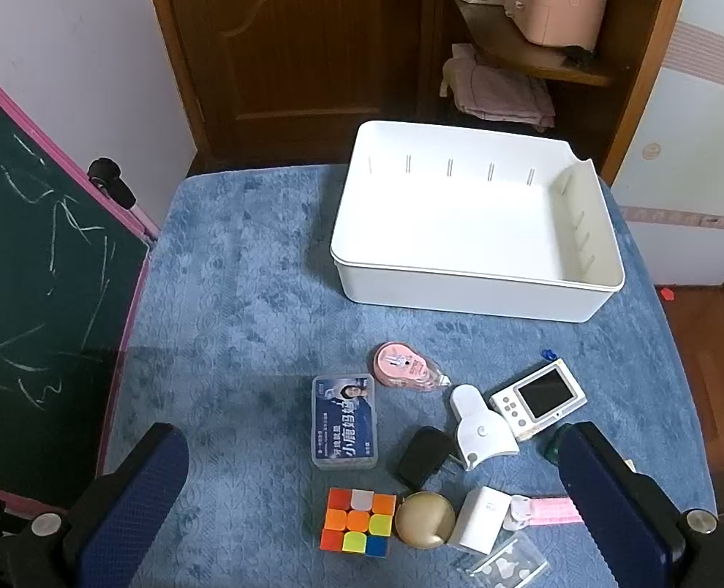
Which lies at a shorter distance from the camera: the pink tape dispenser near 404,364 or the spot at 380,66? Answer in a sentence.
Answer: When the pink tape dispenser near 404,364 and the spot at 380,66 are compared by distance to the camera, the closer is the pink tape dispenser near 404,364.
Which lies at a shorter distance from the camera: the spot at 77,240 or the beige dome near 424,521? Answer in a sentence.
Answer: When the spot at 77,240 and the beige dome near 424,521 are compared by distance to the camera, the closer is the beige dome near 424,521.
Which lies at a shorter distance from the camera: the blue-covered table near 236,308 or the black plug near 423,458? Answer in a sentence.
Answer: When the blue-covered table near 236,308 and the black plug near 423,458 are compared by distance to the camera, the closer is the black plug.
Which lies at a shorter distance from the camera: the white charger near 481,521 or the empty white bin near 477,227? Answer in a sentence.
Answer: When the white charger near 481,521 and the empty white bin near 477,227 are compared by distance to the camera, the closer is the white charger.
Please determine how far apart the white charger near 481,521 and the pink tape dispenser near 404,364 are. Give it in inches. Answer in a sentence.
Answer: From the white charger near 481,521 to the pink tape dispenser near 404,364 it is 6.8 inches.
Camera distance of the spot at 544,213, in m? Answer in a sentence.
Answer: From the lens, the spot at 544,213 is about 0.562 meters away.
